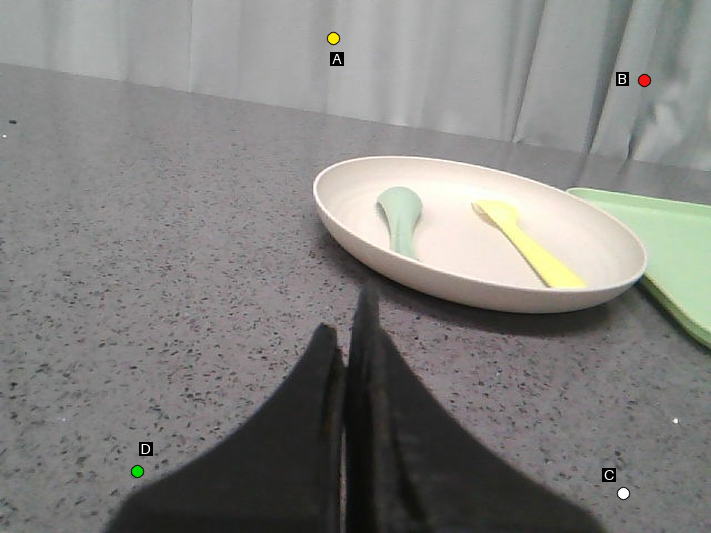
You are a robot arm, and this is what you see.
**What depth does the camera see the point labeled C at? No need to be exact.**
204mm

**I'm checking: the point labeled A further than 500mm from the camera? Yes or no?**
yes

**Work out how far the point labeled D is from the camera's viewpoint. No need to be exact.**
182mm

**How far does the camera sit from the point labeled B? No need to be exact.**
734mm

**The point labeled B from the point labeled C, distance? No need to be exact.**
676mm

